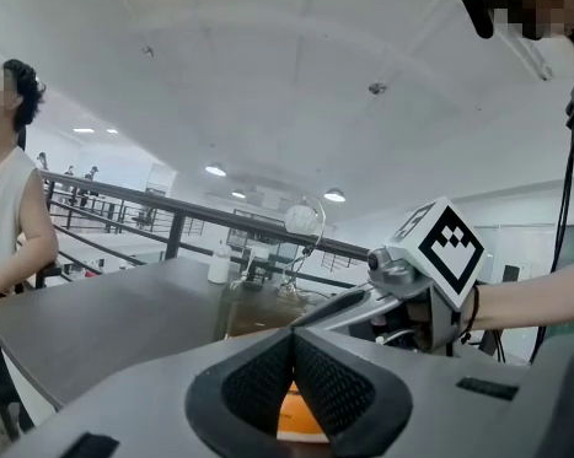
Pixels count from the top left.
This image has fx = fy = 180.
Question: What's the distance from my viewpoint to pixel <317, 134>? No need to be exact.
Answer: 364 cm

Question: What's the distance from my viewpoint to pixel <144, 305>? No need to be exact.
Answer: 33 cm

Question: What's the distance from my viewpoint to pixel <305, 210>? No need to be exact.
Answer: 70 cm

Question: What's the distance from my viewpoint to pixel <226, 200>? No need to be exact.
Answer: 612 cm

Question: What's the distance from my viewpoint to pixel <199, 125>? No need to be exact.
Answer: 402 cm

